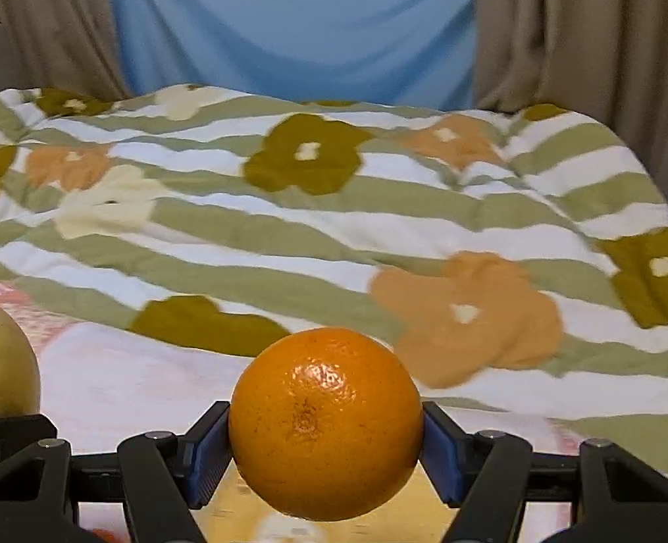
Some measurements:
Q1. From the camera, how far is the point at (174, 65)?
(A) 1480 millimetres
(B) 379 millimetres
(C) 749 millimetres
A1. A

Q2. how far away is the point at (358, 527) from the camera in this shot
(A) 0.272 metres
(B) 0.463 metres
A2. A

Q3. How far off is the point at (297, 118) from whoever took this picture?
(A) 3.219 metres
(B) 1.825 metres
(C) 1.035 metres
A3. C

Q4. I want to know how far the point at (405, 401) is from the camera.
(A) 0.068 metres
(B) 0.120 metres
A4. B

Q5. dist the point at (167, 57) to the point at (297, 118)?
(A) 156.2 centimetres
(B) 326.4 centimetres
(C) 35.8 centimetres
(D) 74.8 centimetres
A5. D

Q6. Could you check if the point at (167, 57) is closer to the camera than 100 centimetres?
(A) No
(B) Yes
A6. A

